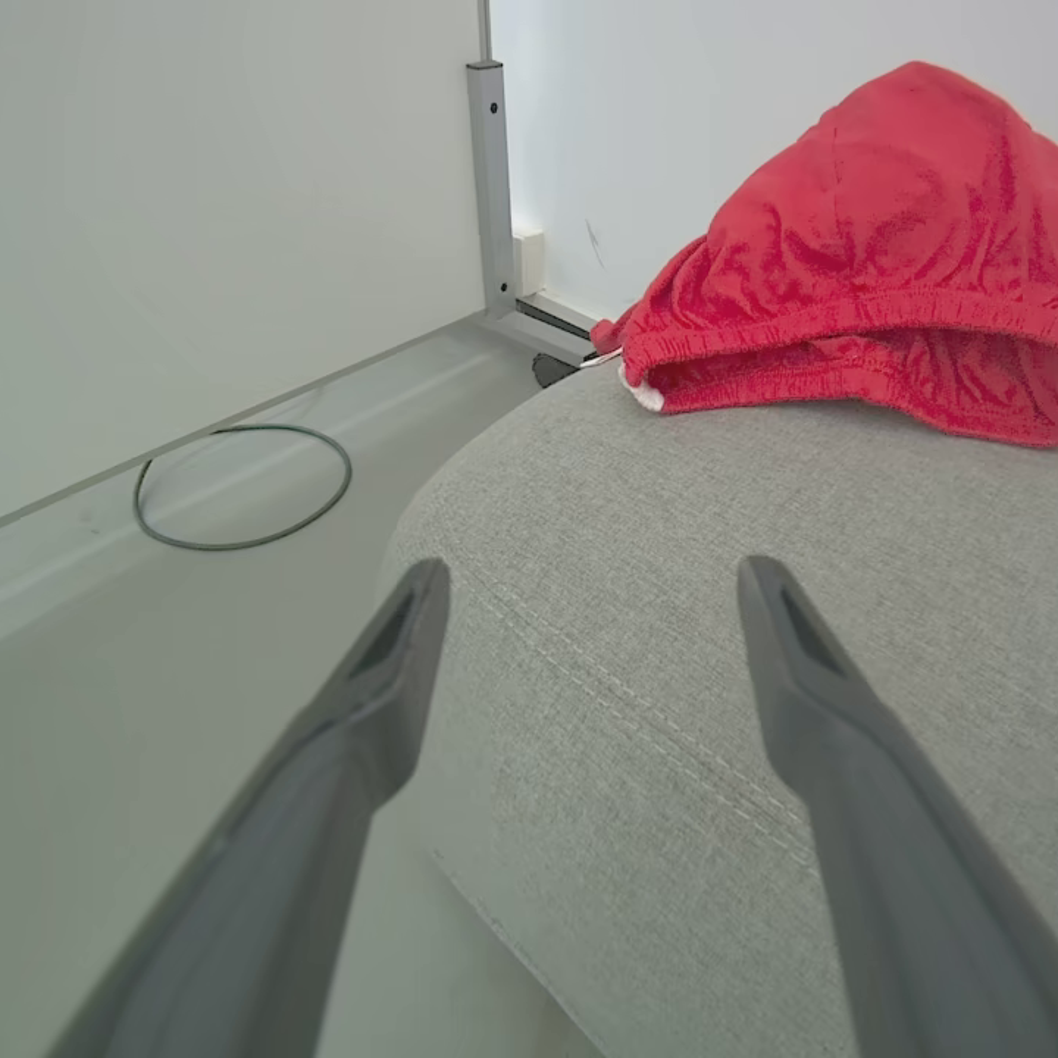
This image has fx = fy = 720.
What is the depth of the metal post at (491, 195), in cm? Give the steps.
Actual size ≈ 29.8 cm
Edges: (484, 60), (499, 317)
Size in the image = √((499 − 484)² + (317 − 60)²) = 257 px
Depth = focal length × actual size / size in the image = 720 × 29.8 / 257 = 83.5 cm
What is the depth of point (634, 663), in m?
0.242
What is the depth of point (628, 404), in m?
0.328
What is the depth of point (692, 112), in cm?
77.9
